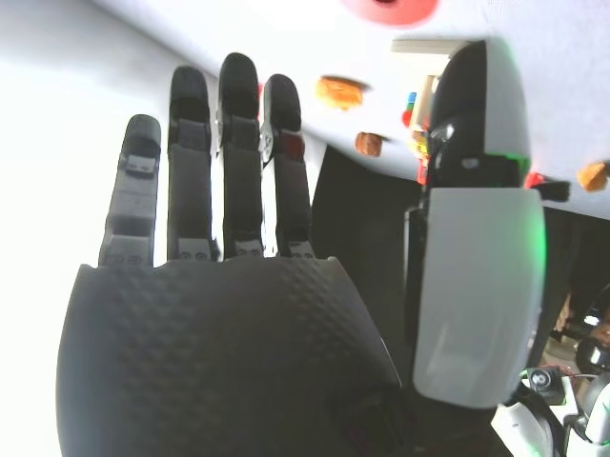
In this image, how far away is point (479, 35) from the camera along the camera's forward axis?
0.18 metres

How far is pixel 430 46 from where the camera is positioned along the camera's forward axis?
0.648 ft

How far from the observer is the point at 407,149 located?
19.58 inches

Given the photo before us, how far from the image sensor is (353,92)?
12.08 inches

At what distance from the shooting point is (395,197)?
777 mm
